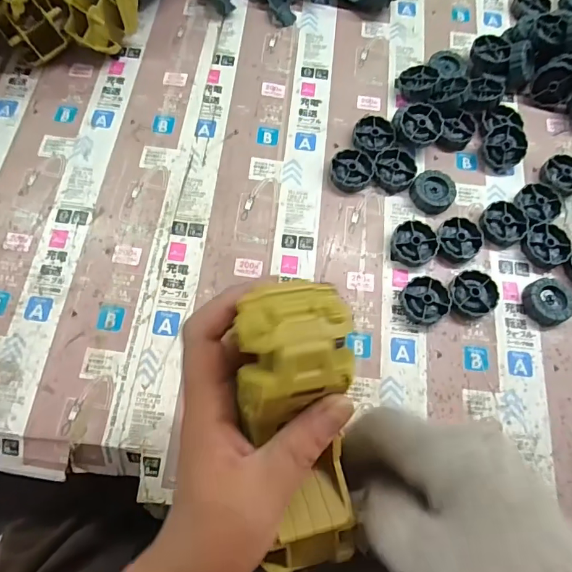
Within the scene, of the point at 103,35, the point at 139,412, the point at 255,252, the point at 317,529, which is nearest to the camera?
the point at 317,529

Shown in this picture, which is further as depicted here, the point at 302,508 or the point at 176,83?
the point at 176,83

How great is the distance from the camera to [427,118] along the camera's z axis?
40.9 centimetres

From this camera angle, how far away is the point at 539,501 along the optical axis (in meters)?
0.212

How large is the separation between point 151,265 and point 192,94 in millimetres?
181

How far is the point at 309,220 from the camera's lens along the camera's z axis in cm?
39.4

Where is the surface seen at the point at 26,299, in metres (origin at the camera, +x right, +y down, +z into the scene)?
(-0.213, 0.011, 0.363)

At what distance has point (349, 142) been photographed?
0.422 metres

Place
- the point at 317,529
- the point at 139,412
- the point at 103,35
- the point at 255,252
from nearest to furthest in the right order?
the point at 317,529, the point at 139,412, the point at 255,252, the point at 103,35

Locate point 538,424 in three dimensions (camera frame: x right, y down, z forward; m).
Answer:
(0.196, 0.107, 0.344)

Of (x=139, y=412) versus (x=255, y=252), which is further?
(x=255, y=252)

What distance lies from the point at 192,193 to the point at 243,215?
5.1cm

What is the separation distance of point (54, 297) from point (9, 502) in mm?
191

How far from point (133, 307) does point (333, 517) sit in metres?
0.221

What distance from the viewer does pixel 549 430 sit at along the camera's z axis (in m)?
0.341

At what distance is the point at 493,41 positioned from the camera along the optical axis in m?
0.446

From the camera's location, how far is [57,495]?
15.30 inches

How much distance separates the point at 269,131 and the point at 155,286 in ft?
0.603

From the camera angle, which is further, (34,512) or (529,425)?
(34,512)

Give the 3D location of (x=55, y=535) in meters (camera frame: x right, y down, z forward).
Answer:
(-0.197, 0.213, 0.378)

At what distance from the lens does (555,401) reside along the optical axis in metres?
0.350

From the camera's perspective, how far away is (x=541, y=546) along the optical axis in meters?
0.199

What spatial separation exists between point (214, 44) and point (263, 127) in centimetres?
11.2
